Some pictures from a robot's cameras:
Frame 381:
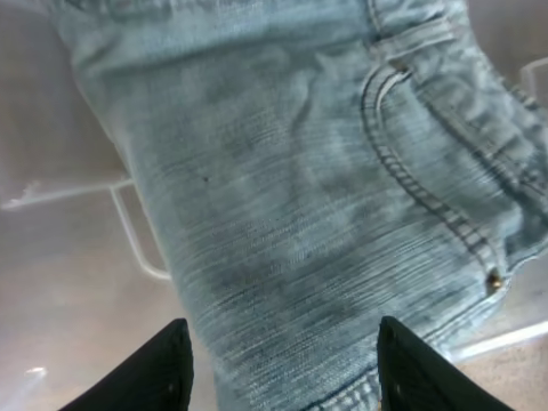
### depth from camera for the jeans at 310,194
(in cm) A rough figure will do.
About 13 cm

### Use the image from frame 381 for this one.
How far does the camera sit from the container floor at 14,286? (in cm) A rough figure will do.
About 25 cm

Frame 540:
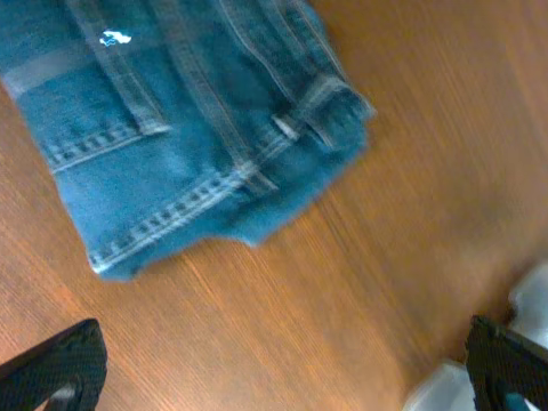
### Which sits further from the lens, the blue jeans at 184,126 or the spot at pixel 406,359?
The spot at pixel 406,359

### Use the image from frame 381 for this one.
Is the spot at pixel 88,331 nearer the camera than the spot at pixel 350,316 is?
No

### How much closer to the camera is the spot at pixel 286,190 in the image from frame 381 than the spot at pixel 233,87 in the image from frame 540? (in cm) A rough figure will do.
10 cm

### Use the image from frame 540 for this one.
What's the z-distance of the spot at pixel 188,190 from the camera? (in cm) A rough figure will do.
About 21 cm

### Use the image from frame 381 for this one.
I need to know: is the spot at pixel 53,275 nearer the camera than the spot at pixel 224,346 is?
No

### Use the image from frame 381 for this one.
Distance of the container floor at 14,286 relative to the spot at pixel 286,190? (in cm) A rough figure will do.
About 22 cm

